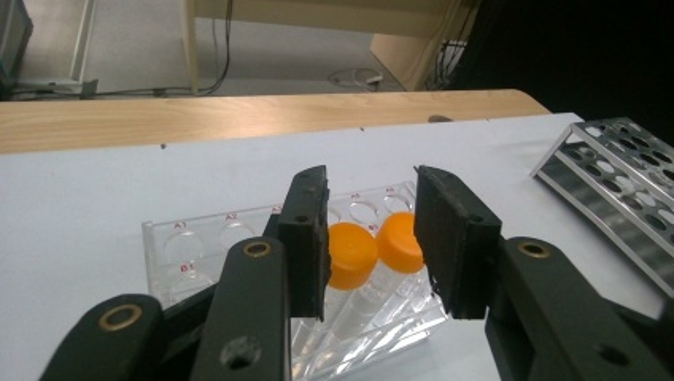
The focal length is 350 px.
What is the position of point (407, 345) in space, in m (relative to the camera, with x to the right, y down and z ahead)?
(0.046, 0.099, 0.221)

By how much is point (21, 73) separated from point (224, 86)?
2.500 ft

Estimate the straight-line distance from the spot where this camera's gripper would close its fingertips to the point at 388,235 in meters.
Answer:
0.020

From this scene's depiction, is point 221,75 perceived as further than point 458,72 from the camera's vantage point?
Yes

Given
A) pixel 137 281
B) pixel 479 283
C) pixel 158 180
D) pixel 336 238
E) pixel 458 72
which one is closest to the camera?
pixel 479 283

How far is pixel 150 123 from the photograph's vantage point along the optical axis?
0.343m

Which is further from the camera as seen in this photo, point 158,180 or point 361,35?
point 361,35

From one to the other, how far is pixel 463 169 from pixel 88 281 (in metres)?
0.342

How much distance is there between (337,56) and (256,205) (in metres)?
2.046

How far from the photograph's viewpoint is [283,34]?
219.4 cm

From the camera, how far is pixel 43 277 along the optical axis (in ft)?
0.660

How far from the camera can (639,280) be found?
315mm

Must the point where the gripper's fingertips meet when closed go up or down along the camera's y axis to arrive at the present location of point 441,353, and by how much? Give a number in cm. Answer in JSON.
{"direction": "down", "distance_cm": 10.4}

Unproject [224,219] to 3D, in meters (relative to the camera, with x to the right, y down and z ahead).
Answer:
(-0.056, 0.014, 0.172)

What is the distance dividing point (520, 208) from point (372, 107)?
222 millimetres

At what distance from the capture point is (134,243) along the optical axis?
0.748 ft

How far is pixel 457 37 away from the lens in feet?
5.681

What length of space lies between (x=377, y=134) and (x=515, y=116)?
245mm

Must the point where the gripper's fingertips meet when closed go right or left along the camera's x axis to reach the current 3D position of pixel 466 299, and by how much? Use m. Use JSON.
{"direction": "right", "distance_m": 0.020}

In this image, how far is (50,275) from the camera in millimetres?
202

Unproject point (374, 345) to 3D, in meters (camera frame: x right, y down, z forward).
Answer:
(0.022, 0.091, 0.202)

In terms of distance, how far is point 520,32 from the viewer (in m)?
1.202

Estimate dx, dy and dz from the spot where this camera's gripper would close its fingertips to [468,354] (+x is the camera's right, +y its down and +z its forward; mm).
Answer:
(77, 107, 115)

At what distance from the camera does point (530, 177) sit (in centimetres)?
39.2

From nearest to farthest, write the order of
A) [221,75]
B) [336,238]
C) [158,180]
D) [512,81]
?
[336,238] < [158,180] < [512,81] < [221,75]

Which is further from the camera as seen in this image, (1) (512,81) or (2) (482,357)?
(1) (512,81)

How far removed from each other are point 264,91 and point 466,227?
170.4cm
